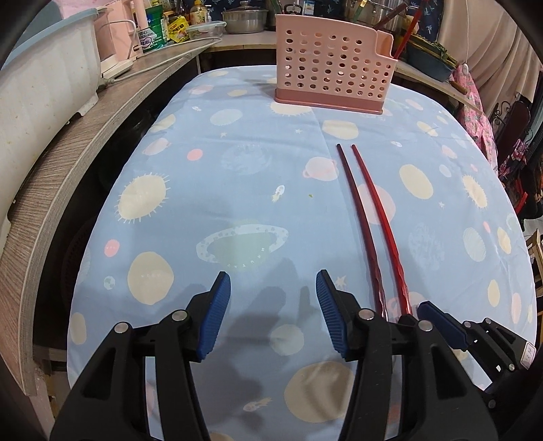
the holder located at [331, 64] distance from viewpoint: 8.9 inches.
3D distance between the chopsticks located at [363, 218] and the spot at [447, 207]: 5.3 inches.
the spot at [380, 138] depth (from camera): 9.6 inches.
